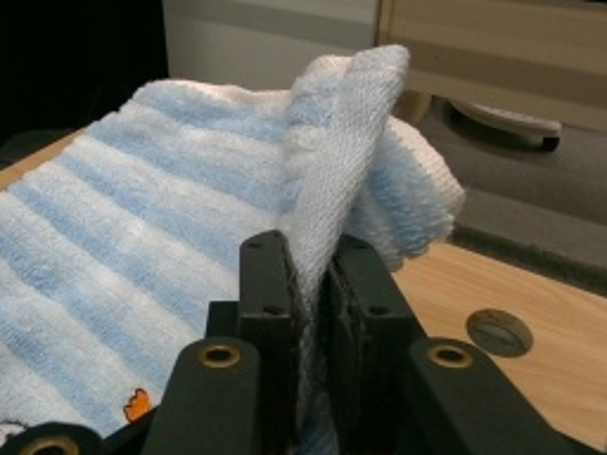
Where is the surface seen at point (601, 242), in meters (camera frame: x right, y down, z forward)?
(0.780, 0.042, 1.427)

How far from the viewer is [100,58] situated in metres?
1.467

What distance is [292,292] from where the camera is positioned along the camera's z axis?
88 millimetres

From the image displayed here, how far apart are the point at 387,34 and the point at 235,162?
132.5 cm

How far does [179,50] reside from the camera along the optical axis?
1590 mm

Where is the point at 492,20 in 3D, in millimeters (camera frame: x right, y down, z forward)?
(435, -483, 1252)

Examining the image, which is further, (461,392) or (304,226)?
(304,226)

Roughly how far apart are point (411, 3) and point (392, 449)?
54.62 inches

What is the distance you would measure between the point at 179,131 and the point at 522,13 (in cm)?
124.9

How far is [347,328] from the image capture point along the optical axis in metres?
0.082

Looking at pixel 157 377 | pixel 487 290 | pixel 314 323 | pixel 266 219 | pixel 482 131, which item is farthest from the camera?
pixel 482 131

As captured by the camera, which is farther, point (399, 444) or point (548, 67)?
point (548, 67)

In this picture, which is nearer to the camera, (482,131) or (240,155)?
(240,155)

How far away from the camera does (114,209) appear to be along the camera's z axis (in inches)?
6.44

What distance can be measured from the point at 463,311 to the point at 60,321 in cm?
35.2

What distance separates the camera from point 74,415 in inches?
4.62

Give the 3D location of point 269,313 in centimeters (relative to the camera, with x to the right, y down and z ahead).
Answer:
(-0.5, 1.3, 7.7)

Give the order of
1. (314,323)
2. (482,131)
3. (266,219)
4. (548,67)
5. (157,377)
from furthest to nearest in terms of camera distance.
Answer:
(482,131)
(548,67)
(266,219)
(157,377)
(314,323)

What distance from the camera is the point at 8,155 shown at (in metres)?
1.482

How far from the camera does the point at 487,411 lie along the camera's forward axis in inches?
2.34

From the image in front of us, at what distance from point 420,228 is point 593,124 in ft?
4.413

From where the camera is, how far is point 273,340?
7.7 centimetres

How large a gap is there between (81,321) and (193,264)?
0.035m
